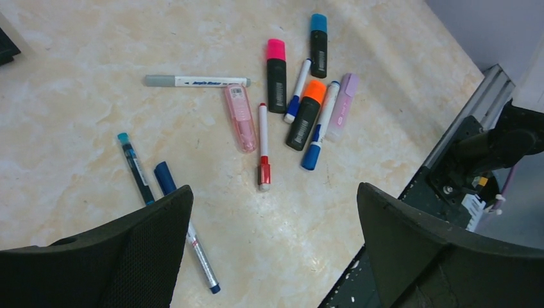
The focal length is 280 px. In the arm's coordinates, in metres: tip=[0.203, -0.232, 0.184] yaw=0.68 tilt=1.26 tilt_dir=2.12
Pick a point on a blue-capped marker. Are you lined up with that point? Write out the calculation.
Blue-capped marker: at (318, 44)
Going straight down, the gripper lands at: (219, 224)
Offset right in the picture ≈ 0.123 m
Offset up in the picture ≈ 0.265 m
Picture right, in the arm's axes = (cos(yaw), sin(yaw)) = (cos(0.68), sin(0.68)) = (0.778, 0.629)
Picture up, in the arm's axes = (-sin(yaw), cos(yaw)) = (-0.629, 0.778)
Move = offset right × picture right + offset up × picture up = 0.123 × (0.778, 0.629) + 0.265 × (-0.629, 0.778) = (-0.071, 0.284) m
New position = tip + move = (0.203, -0.232) + (-0.071, 0.284) = (0.132, 0.052) m
Length of the move = √((-0.071)² + 0.284²) = 0.293 m
Lined up (within 0.02 m)? 0.293 ≥ 0.02, so no
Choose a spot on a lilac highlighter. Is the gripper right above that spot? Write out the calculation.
Lilac highlighter: at (341, 106)
Going straight down, the gripper lands at: (219, 224)
Offset right in the picture ≈ 0.158 m
Offset up in the picture ≈ 0.168 m
Picture right, in the arm's axes = (cos(yaw), sin(yaw)) = (cos(0.68), sin(0.68)) = (0.778, 0.629)
Picture up, in the arm's axes = (-sin(yaw), cos(yaw)) = (-0.629, 0.778)
Move = offset right × picture right + offset up × picture up = 0.158 × (0.778, 0.629) + 0.168 × (-0.629, 0.778) = (0.017, 0.230) m
New position = tip + move = (0.203, -0.232) + (0.017, 0.230) = (0.220, -0.002) m
Length of the move = √(0.017² + 0.230²) = 0.231 m
Lined up (within 0.02 m)? 0.231 ≥ 0.02, so no
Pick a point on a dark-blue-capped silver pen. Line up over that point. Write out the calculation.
Dark-blue-capped silver pen: at (202, 259)
Going straight down, the gripper lands at: (219, 224)
Offset right in the picture ≈ -0.015 m
Offset up in the picture ≈ -0.035 m
Picture right, in the arm's axes = (cos(yaw), sin(yaw)) = (cos(0.68), sin(0.68)) = (0.778, 0.629)
Picture up, in the arm's axes = (-sin(yaw), cos(yaw)) = (-0.629, 0.778)
Move = offset right × picture right + offset up × picture up = -0.015 × (0.778, 0.629) + (-0.035) × (-0.629, 0.778) = (0.010, -0.037) m
New position = tip + move = (0.203, -0.232) + (0.010, -0.037) = (0.213, -0.269) m
Length of the move = √(0.010² + (-0.037)²) = 0.038 m
Already lined up (within 0.02 m)? 0.038 ≥ 0.02, so no
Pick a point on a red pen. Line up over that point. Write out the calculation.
Red pen: at (263, 146)
Going straight down, the gripper lands at: (219, 224)
Offset right in the picture ≈ 0.044 m
Offset up in the picture ≈ 0.093 m
Picture right, in the arm's axes = (cos(yaw), sin(yaw)) = (cos(0.68), sin(0.68)) = (0.778, 0.629)
Picture up, in the arm's axes = (-sin(yaw), cos(yaw)) = (-0.629, 0.778)
Move = offset right × picture right + offset up × picture up = 0.044 × (0.778, 0.629) + 0.093 × (-0.629, 0.778) = (-0.024, 0.100) m
New position = tip + move = (0.203, -0.232) + (-0.024, 0.100) = (0.179, -0.132) m
Length of the move = √((-0.024)² + 0.100²) = 0.103 m
Already lined up (within 0.02 m)? 0.103 ≥ 0.02, so no
